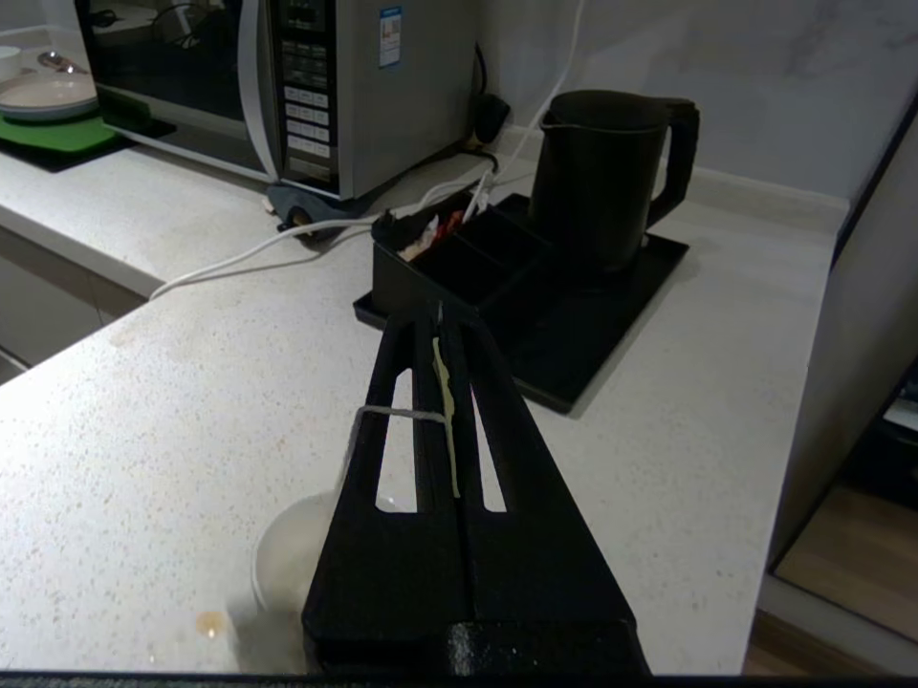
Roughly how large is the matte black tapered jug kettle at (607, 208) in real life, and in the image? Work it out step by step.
Real size ≈ 19.0 cm
Edges: (598, 279), (624, 92)
Apparent size = √((624 − 598)² + (279 − 92)²) = 189 px
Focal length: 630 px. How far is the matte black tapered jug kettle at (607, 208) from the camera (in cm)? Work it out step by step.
Distance from the camera = focal length × real size ÷ apparent size = 630 × 19.0 ÷ 189 = 63.3 cm
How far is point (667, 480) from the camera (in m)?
0.49
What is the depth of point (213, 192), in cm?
87.0
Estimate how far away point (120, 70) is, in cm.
89.0
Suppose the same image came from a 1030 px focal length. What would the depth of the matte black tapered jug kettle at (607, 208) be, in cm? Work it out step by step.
Distance from the camera = focal length × real size ÷ apparent size = 1030 × 19.0 ÷ 189 = 103.5 cm
